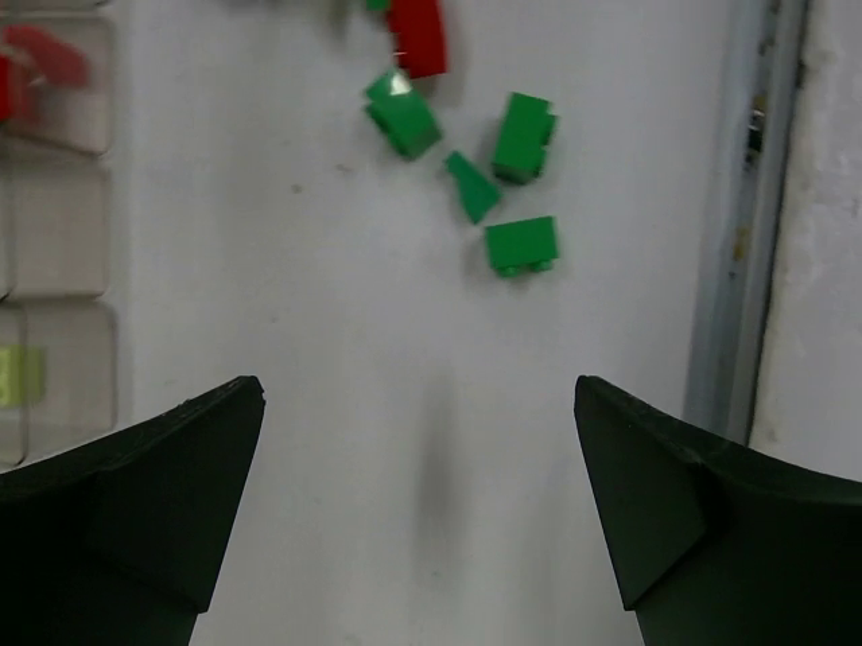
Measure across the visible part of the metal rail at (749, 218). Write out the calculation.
Physical size ≈ 3.1 cm
Opposite edges: (710, 214), (778, 222)
Apparent size = sqrt((778 - 710)^2 + (222 - 214)^2) = 68 px
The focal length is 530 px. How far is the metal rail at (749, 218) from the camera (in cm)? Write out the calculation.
Distance = focal length * physical size / apparent size = 530 * 3.1 / 68 = 24.2 cm
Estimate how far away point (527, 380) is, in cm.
26.9
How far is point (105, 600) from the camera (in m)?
0.081
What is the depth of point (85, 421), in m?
0.305
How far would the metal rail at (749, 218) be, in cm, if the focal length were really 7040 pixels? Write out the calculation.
Distance = focal length * physical size / apparent size = 7040 * 3.1 / 68 = 320.9 cm
